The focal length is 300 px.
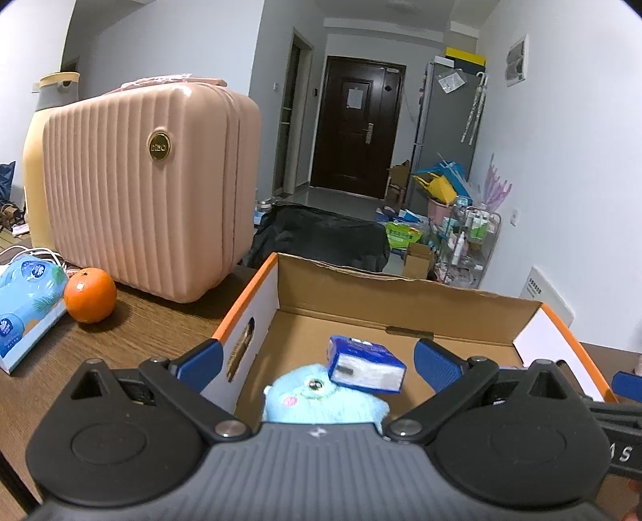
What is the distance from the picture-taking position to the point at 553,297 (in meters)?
0.883

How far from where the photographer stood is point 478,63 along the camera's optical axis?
2.039m

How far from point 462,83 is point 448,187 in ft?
3.473

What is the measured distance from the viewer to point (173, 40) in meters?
2.021

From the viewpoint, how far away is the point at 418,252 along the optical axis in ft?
6.746

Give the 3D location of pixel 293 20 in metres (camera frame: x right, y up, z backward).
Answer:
(-0.276, 2.686, -2.421)

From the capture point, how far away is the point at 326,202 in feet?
12.962

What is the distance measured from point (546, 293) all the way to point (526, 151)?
873 mm

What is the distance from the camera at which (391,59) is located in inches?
138.86

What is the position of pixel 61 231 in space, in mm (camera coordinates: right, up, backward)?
(-359, 51, -301)

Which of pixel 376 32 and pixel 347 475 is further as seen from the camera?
pixel 376 32

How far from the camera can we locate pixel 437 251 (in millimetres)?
2069

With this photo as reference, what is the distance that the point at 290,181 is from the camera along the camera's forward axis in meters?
3.890

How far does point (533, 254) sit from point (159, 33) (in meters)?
3.602

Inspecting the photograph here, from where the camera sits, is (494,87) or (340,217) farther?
(494,87)

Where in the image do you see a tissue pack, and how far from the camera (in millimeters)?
(365, 367), 201 millimeters

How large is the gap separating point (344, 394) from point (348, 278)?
0.139 m
